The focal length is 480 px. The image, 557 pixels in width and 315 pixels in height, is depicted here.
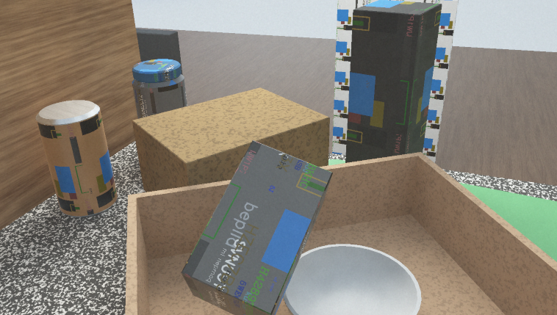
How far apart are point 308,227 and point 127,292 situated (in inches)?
5.21

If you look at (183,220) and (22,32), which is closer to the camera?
(183,220)

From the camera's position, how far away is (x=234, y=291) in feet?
1.01

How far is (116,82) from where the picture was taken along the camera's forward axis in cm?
69.7

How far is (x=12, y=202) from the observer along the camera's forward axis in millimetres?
554

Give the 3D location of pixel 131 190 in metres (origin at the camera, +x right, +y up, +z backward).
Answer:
(-0.184, -0.042, -0.597)

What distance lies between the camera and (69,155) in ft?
1.65

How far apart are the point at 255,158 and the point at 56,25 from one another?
1.234ft

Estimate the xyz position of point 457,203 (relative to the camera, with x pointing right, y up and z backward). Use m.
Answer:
(0.164, -0.042, -0.443)

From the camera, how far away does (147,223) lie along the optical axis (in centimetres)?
45.0

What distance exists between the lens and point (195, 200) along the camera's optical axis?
45.3 centimetres

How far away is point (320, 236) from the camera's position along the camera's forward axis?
0.50 m

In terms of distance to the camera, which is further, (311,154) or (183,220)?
(311,154)

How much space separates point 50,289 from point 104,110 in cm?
31.1

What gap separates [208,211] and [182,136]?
93 millimetres

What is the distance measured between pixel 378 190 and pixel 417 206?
0.05 m

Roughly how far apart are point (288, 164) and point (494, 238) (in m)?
0.19

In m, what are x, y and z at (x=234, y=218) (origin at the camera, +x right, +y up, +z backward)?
(-0.031, -0.042, -0.330)

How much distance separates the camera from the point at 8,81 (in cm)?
52.6

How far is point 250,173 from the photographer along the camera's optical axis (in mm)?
347
